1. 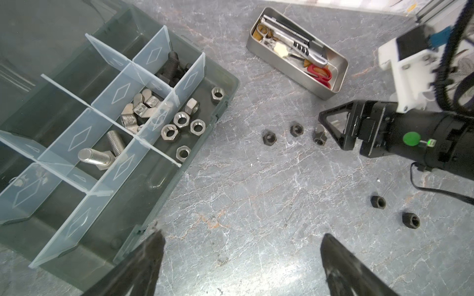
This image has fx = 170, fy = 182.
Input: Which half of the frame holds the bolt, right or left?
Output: left
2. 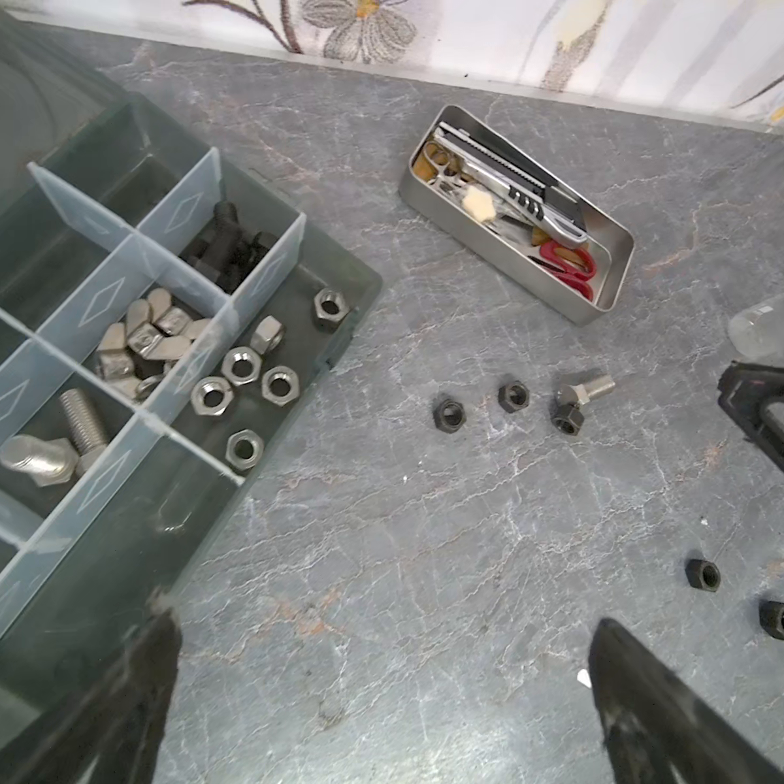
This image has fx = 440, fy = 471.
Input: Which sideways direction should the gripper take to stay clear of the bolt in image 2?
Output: left
